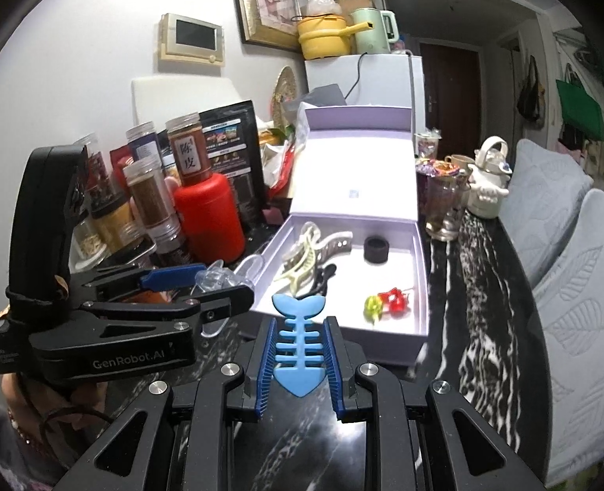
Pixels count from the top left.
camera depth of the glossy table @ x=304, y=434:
18.1 cm
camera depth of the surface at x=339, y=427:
18.2 cm
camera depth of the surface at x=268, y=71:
76.9 cm
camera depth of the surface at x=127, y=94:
34.6 cm
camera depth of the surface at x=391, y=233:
38.6 cm
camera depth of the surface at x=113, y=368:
6.7 cm
